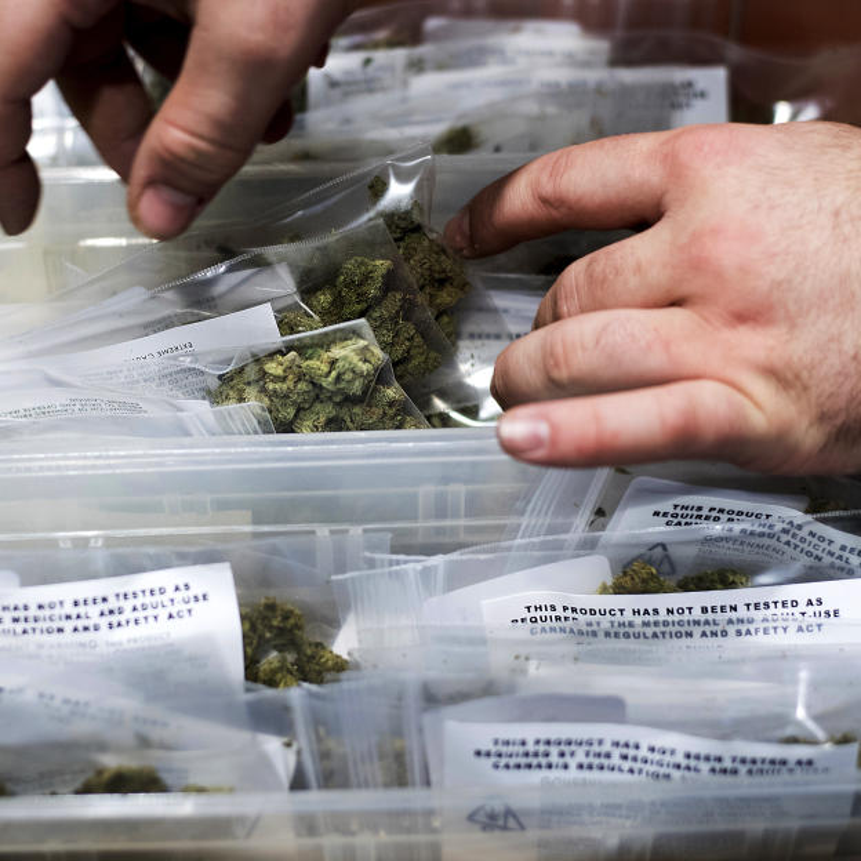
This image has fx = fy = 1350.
In camera coordinates, the spot at (783,635) has a depth of 28 centimeters.
In camera coordinates, the zip-top plastic bag near (694,591) has a depth of 29 centimeters.
The distance between the camera and the green cannabis bud near (320,388) comes out to 31 centimeters.
In camera coordinates, the spot at (204,353) has a depth of 32 centimeters.
From the look of it, the spot at (318,305) is 32 centimeters from the camera.
